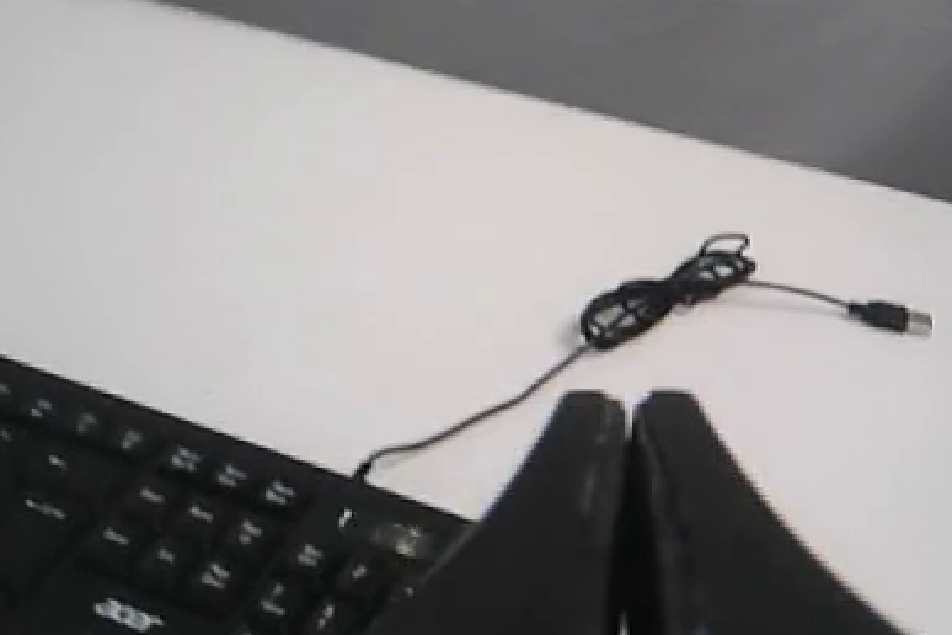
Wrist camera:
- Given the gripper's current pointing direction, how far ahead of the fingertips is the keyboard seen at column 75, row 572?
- ~22.0 centimetres
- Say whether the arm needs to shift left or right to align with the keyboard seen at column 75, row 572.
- left
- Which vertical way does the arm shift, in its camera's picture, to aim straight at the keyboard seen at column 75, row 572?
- down
